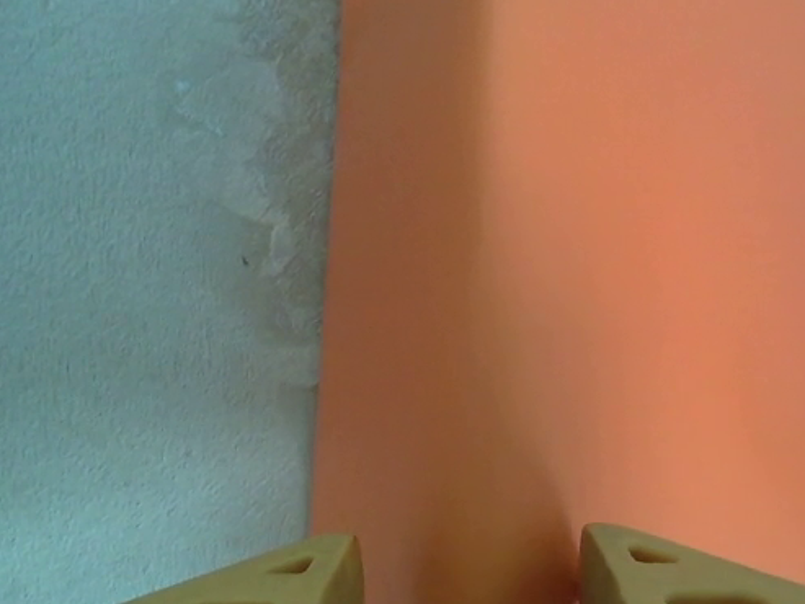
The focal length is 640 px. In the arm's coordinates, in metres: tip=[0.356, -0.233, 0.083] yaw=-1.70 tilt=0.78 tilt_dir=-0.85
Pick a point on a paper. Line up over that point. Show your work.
Paper: at (631, 262)
Going straight down, the gripper lands at: (465, 554)
Gap right in the image ≈ 0.029 m
Gap up in the image ≈ 0.045 m
Image right, in the arm's axes = (cos(yaw), sin(yaw)) = (cos(-1.70), sin(-1.70)) = (-0.129, -0.992)
Image up, in the arm's axes = (-sin(yaw), cos(yaw)) = (0.992, -0.129)
Move = gap right × image right + gap up × image up = 0.029 × (-0.129, -0.992) + 0.045 × (0.992, -0.129) = (0.041, -0.035) m
Goal = tip + move = (0.356, -0.233) + (0.041, -0.035) = (0.397, -0.268) m
Length of the move = √(0.041² + (-0.035)²) = 0.054 m
Already lined up (within 0.02 m)? 0.054 ≥ 0.02, so no
